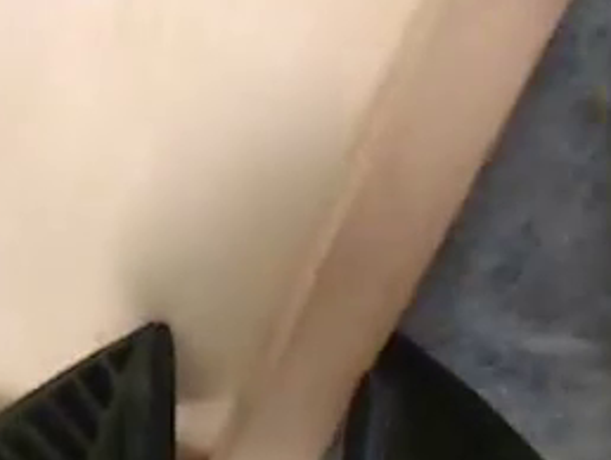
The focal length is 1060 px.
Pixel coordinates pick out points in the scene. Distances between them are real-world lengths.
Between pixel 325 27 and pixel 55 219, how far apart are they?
0.125 feet

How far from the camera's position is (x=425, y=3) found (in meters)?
0.108

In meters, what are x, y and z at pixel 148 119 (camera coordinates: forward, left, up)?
(0.115, 0.017, 0.012)

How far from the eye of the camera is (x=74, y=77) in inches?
4.44

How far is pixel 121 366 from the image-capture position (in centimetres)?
11.4

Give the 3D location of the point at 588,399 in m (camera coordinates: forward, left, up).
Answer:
(0.125, -0.032, -0.019)

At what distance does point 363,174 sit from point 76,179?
3.3cm

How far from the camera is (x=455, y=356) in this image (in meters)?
0.125

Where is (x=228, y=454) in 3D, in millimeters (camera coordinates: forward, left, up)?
(130, 9, -27)

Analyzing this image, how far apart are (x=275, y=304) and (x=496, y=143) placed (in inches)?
1.29

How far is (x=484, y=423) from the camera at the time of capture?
0.110 m

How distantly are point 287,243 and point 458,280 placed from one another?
0.020 metres

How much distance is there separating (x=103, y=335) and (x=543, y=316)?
0.052 metres

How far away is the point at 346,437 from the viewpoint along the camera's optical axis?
0.402 feet

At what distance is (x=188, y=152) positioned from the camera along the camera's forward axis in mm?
118

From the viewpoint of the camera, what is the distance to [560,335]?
0.122m

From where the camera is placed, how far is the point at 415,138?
0.108m
